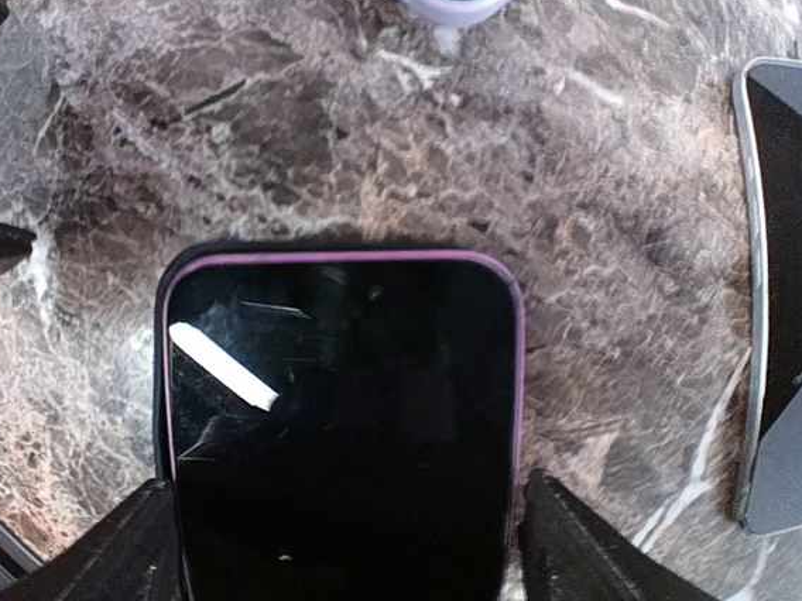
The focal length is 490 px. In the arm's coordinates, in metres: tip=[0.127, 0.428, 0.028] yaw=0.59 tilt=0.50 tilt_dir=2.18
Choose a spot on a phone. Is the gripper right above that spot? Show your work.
Phone: at (338, 430)
Going straight down, the gripper lands at: (350, 504)
Error right in the image: about -0.002 m
Error up in the image: about 0.017 m
Image right, in the arm's axes = (cos(yaw), sin(yaw)) = (cos(0.59), sin(0.59)) = (0.831, 0.556)
Image up, in the arm's axes = (-sin(yaw), cos(yaw)) = (-0.556, 0.831)
Move = error right * image right + error up * image up = -0.002 * (0.831, 0.556) + 0.017 * (-0.556, 0.831) = (-0.011, 0.013) m
New position = tip + move = (0.127, 0.428) + (-0.011, 0.013) = (0.116, 0.441) m
Distance to move = sqrt((-0.011)^2 + 0.013^2) = 0.017 m
Lined up (within 0.02 m)? 0.017 < 0.02, so yes
